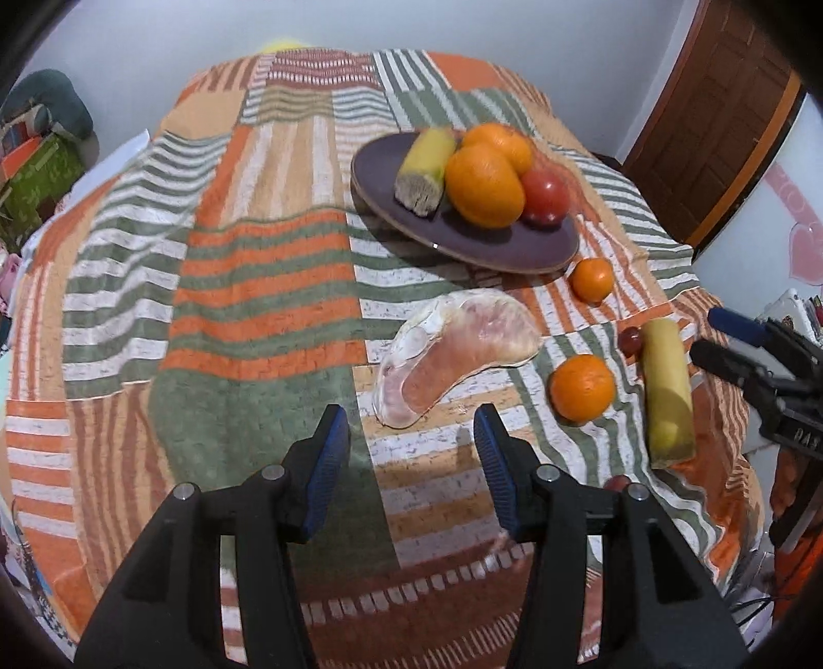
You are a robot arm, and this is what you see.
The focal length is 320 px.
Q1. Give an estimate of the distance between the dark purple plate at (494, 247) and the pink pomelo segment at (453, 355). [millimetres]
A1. Approx. 100 millimetres.

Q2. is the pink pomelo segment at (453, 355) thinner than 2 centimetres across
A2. No.

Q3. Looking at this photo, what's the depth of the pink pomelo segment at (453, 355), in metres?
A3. Approx. 0.154 metres.

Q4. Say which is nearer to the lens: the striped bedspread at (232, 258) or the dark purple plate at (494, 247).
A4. The striped bedspread.

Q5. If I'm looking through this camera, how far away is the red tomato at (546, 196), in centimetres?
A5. Approx. 21.6 centimetres.

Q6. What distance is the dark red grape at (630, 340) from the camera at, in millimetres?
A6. Approx. 191 millimetres.

